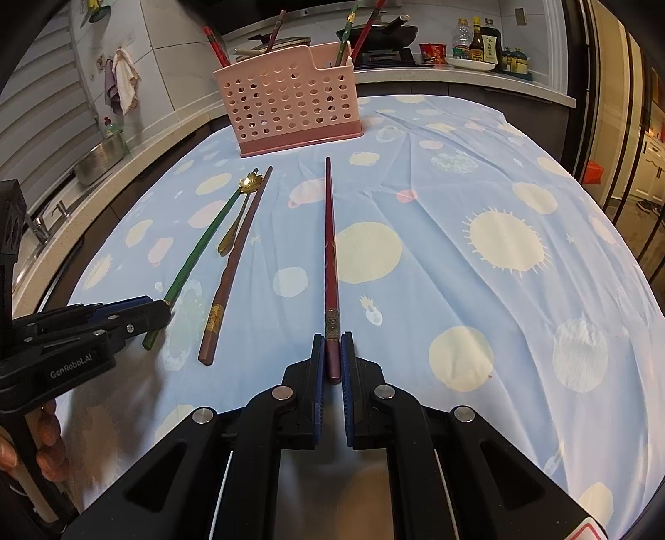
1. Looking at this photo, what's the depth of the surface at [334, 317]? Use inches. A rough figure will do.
Its depth is about 5 in.
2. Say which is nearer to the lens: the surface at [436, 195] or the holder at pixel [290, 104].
The surface at [436, 195] is closer.
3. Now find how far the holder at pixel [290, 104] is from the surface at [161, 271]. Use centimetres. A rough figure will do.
My estimate is 25 cm.
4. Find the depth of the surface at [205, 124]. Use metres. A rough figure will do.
It's about 0.68 m away.
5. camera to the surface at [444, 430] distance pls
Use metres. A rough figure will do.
Somewhere near 0.06 m.
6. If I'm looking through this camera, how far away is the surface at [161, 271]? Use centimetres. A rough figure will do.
Around 19 cm.
